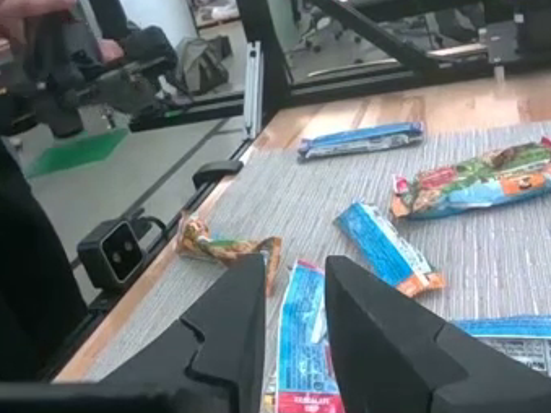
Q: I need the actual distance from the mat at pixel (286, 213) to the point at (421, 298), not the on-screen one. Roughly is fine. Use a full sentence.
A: Between the mat at pixel (286, 213) and the point at (421, 298), the distance is 18cm.
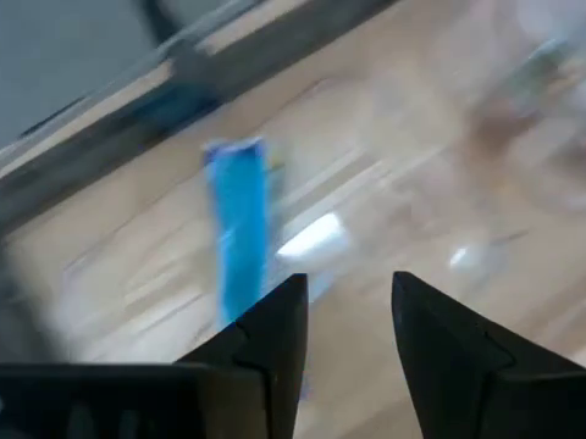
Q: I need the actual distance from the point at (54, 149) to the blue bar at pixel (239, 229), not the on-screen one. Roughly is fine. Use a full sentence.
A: Between the point at (54, 149) and the blue bar at pixel (239, 229), the distance is 11cm.
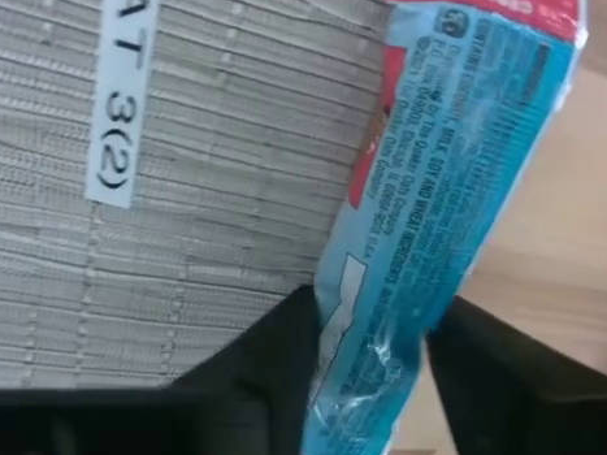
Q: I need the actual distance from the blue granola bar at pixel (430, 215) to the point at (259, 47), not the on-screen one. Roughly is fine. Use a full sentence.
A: Between the blue granola bar at pixel (430, 215) and the point at (259, 47), the distance is 5cm.
